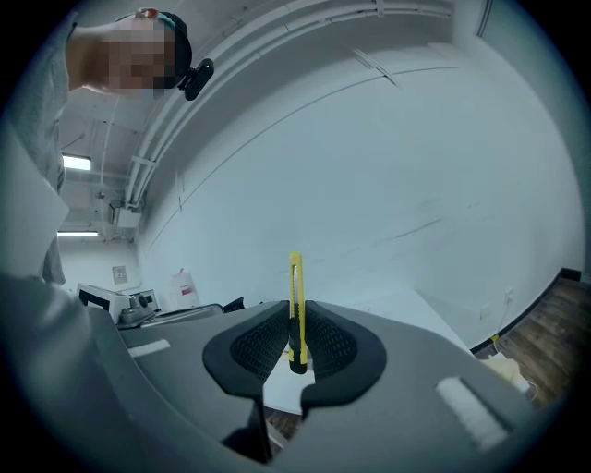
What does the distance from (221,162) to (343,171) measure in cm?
109.7

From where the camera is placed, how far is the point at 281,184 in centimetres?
87.1

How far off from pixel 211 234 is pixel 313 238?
3.135 feet

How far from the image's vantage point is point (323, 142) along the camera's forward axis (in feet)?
2.498

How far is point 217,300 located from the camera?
1151mm

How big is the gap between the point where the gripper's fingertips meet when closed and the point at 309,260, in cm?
70.7

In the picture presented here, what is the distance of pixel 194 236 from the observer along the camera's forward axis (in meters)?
1.277

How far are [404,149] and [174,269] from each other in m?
2.688

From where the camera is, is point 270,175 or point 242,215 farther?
point 242,215

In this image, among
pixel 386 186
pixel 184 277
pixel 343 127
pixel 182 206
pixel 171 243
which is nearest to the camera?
pixel 386 186

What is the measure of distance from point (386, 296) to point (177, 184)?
8.042 feet

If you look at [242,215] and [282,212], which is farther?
[242,215]

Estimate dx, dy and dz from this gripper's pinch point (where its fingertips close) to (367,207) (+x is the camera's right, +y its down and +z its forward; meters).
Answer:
(0.380, -0.192, 0.571)

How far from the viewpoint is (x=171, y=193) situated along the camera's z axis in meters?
1.560

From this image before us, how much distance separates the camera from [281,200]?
0.872m

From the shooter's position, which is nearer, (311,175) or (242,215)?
(311,175)

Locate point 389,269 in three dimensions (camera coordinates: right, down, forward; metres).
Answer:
(0.480, 0.185, 0.634)

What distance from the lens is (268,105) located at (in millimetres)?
926

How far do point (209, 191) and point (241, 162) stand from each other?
1.513 ft

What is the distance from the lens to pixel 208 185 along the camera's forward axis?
1183mm

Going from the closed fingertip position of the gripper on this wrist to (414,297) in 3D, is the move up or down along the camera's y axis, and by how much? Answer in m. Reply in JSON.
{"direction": "down", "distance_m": 0.258}

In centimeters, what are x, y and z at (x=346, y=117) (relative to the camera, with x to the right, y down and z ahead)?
(31.4, -73.5, 69.9)

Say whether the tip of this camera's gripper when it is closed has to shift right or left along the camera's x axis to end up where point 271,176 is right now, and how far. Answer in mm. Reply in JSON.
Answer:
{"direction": "left", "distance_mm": 164}

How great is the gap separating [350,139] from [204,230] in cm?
140.9

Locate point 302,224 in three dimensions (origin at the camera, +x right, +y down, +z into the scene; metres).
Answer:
(0.032, -0.058, 0.817)

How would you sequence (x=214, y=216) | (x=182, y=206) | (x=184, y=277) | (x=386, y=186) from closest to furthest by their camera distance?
(x=386, y=186) → (x=214, y=216) → (x=184, y=277) → (x=182, y=206)

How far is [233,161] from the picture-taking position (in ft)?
3.445
